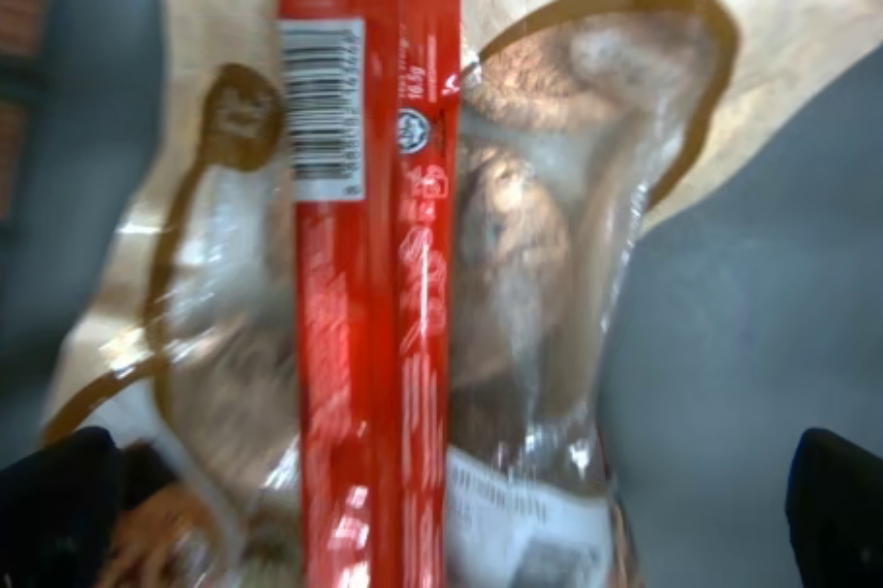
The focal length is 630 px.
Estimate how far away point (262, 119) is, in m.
0.13
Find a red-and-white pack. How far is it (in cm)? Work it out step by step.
Location: (369, 14)
Endpoints: (297, 274), (447, 274)
Span in the image = 447 - 297 = 150 px
Physical span ≈ 2.7 cm
Distance from the camera = focal length * physical span / span in the image = 630 * 2.7 / 150 = 11.3 cm
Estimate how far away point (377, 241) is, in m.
0.11
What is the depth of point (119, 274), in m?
0.14
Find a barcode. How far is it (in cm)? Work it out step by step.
Location: (321, 43)
Endpoints: (322, 20), (322, 200)
Span in the image = 200 - 20 = 180 px
Physical span ≈ 3.2 cm
Distance from the camera = focal length * physical span / span in the image = 630 * 3.2 / 180 = 11.2 cm
